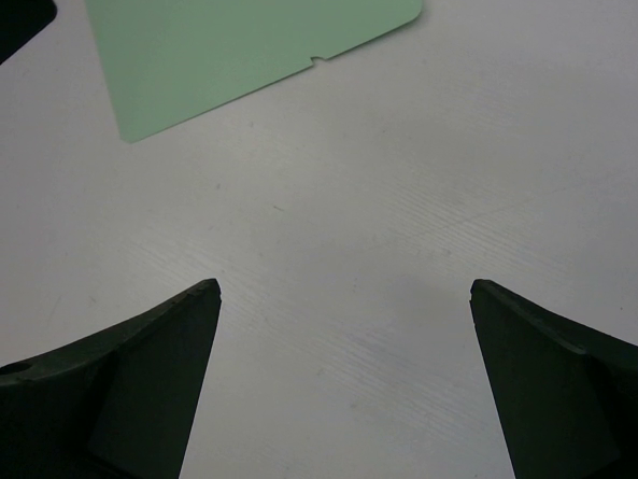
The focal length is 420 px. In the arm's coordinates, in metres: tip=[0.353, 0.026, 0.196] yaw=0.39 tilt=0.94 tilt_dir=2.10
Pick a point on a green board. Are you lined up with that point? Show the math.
Green board: pixel (247, 38)
Going straight down, the gripper lands at: (392, 273)
Offset right in the picture ≈ -0.130 m
Offset up in the picture ≈ 0.218 m
Picture right, in the arm's axes = (cos(yaw), sin(yaw)) = (cos(0.39), sin(0.39)) = (0.925, 0.380)
Picture up, in the arm's axes = (-sin(yaw), cos(yaw)) = (-0.380, 0.925)
Move = offset right × picture right + offset up × picture up = -0.130 × (0.925, 0.380) + 0.218 × (-0.380, 0.925) = (-0.203, 0.152) m
Goal = tip + move = (0.353, 0.026) + (-0.203, 0.152) = (0.150, 0.178) m
Distance to move = √((-0.203)² + 0.152²) = 0.254 m
Lined up (within 0.02 m)? 0.254 ≥ 0.02, so no
